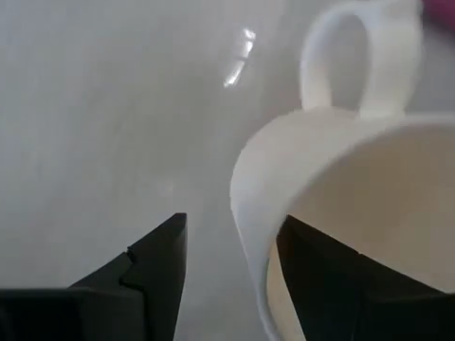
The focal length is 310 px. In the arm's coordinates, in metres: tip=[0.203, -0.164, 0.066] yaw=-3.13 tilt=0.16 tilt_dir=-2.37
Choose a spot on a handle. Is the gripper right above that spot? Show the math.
Handle: at (361, 51)
Spot straight below the gripper: (208, 178)
Gap right in the picture ≈ 0.083 m
Gap up in the picture ≈ 0.070 m
Picture right, in the arm's axes = (cos(yaw), sin(yaw)) = (cos(-3.13), sin(-3.13)) = (-1.000, -0.012)
Picture up, in the arm's axes = (-sin(yaw), cos(yaw)) = (0.012, -1.000)
Move = gap right · picture right + gap up · picture up = 0.083 · (-1.000, -0.012) + 0.070 · (0.012, -1.000) = (-0.082, -0.071) m
New position = tip + move = (0.203, -0.164) + (-0.082, -0.071) = (0.121, -0.235) m
Length of the move = √((-0.082)² + (-0.071)²) = 0.108 m
Lined up (within 0.02 m)? 0.108 ≥ 0.02, so no
